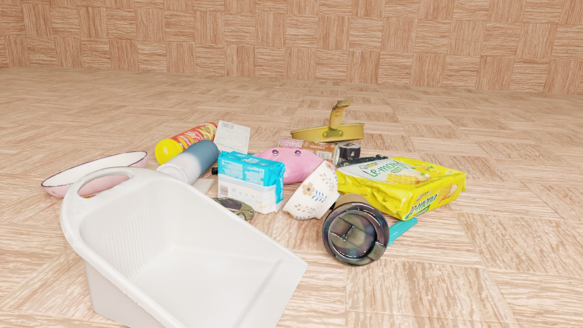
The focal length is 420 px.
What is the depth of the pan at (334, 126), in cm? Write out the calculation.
Opposite edges: (292, 138), (350, 102)
Real size across the view ≈ 16.8 cm
Size in pixels = √((350 - 292)² + (138 - 102)²) = 68 px
Distance = focal length × real size / size in pixels = 420 × 16.8 / 68 = 103.8 cm
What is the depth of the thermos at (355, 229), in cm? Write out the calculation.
Opposite edges: (355, 193), (355, 265)
Real size across the view ≈ 10.8 cm
Size in pixels = 265 - 193 = 72 px
Distance = focal length × real size / size in pixels = 420 × 10.8 / 72 = 63.0 cm
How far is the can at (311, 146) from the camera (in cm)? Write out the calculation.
Opposite edges: (281, 138), (339, 158)
Real size across the view ≈ 14.9 cm
Size in pixels = √((339 - 281)² + (158 - 138)²) = 61 px
Distance = focal length × real size / size in pixels = 420 × 14.9 / 61 = 102.6 cm
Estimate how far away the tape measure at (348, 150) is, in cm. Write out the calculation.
Opposite edges: (339, 150), (360, 150)
Real size across the view ≈ 5.5 cm
Size in pixels = 360 - 339 = 21 px
Distance = focal length × real size / size in pixels = 420 × 5.5 / 21 = 110.0 cm
